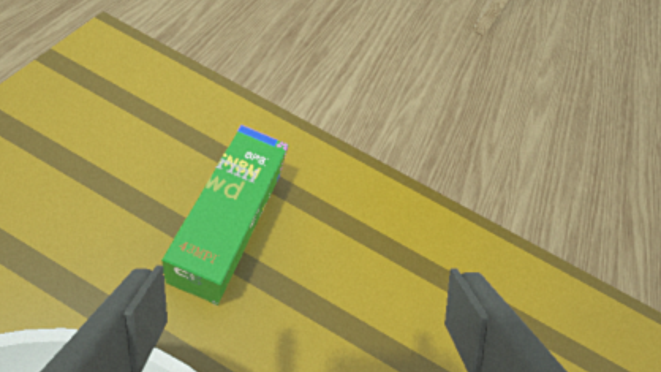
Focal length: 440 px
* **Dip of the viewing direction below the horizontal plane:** 56 deg
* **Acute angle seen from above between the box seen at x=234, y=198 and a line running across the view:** 72 deg
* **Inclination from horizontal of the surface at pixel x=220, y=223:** 0 deg
